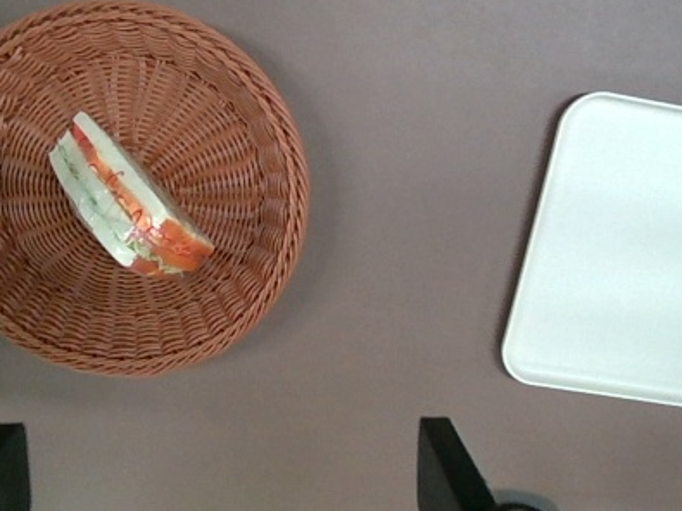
How should the gripper move laterally to back off from the round reddish-brown wicker basket at [164, 85]: to the right or to the left?
Right.
To reach the sandwich at [135, 220] in this image, which way should the round reddish-brown wicker basket at [164, 85] go vertically?
Down.
Would the fingertips undershoot the level of the round reddish-brown wicker basket at [164, 85] were the gripper moved 26 cm forward along its axis? Write 1 for yes and 0 for no.
1
Would you say the sandwich at [135, 220] sits to the left of the gripper? Write 1 for yes and 0 for no.
1
